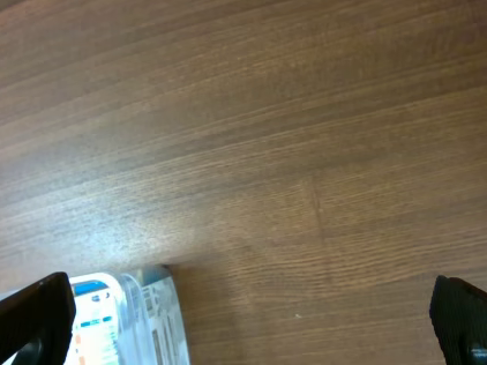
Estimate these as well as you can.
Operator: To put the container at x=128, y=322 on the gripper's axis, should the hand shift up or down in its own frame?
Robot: Move the gripper down.
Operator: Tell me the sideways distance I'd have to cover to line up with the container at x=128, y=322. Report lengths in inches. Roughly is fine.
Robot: Something like 4 in to the left.
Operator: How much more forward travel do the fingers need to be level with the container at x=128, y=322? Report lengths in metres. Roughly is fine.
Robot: 0.12 m along the approach axis.
